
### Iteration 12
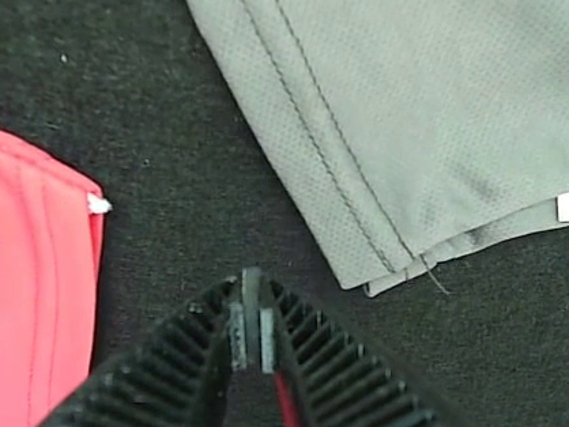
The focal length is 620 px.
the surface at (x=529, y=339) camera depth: 19.7cm
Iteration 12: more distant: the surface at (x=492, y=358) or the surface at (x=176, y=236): the surface at (x=492, y=358)
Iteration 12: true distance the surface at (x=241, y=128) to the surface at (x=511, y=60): 6.6cm

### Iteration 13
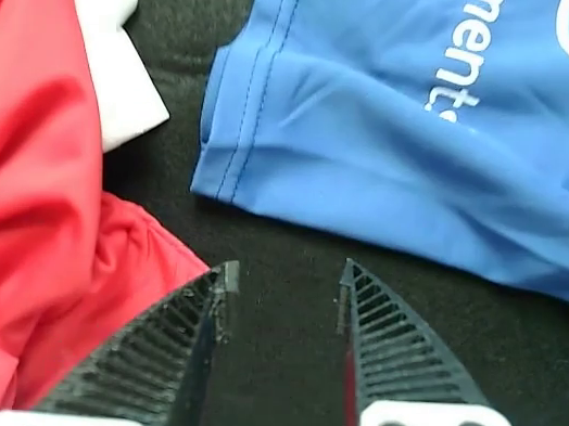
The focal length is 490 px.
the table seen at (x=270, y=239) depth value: 20.0cm
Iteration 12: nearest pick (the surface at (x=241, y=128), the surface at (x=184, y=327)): the surface at (x=184, y=327)
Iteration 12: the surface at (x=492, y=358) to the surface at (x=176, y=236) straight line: 11.0cm
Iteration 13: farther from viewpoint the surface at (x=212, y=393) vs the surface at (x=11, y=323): the surface at (x=212, y=393)
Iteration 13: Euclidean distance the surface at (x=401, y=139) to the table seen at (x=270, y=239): 6.5cm
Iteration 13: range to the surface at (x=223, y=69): 19.2cm
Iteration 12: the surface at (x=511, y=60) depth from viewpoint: 14.3cm
